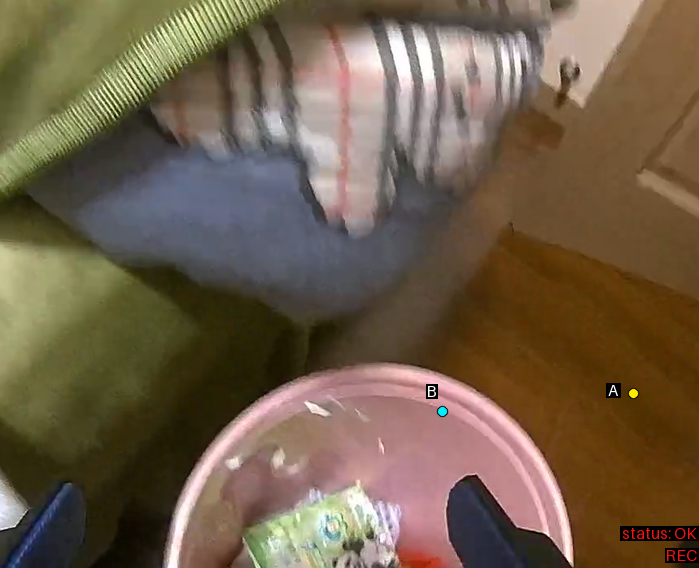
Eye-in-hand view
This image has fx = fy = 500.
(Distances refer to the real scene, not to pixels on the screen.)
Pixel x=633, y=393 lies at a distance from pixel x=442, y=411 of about 56.6cm.
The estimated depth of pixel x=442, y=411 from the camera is 31.9cm.
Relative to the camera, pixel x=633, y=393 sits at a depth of 70.6cm.
